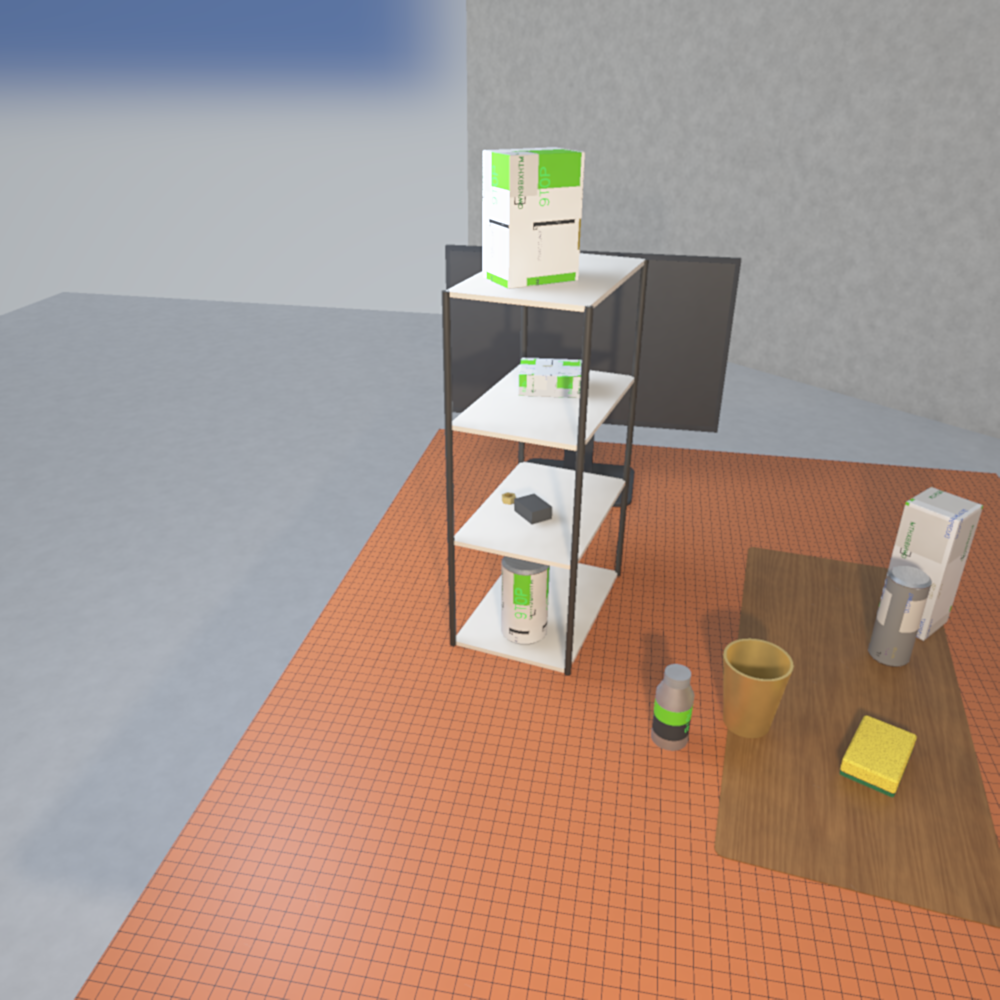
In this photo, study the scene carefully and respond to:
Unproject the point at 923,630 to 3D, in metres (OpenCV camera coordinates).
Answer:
(0.601, 0.185, 1.194)

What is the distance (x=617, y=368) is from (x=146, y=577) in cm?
193.6

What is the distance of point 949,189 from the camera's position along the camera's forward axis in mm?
3714

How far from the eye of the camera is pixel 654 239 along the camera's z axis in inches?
195.31

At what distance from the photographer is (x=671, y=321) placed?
1458 mm

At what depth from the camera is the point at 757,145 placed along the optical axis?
4.311 m

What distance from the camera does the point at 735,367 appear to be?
4751 millimetres

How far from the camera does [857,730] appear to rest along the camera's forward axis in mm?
1003

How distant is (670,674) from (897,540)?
17.43 inches

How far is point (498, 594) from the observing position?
1.286 meters

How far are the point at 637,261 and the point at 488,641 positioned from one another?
554 mm

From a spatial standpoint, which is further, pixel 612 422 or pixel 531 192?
pixel 612 422

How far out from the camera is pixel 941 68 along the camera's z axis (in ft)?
11.794

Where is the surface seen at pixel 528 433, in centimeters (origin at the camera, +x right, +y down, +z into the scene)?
(3.4, -8.0, 100.9)

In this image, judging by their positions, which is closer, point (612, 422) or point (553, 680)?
point (553, 680)

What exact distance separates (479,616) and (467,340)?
1.825 feet

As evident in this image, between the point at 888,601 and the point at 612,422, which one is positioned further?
the point at 612,422
